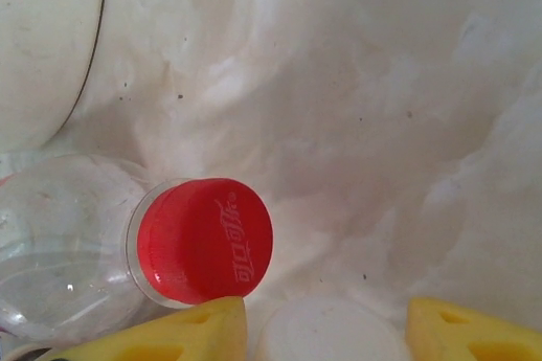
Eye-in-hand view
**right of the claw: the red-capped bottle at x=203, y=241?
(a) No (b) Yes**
(a)

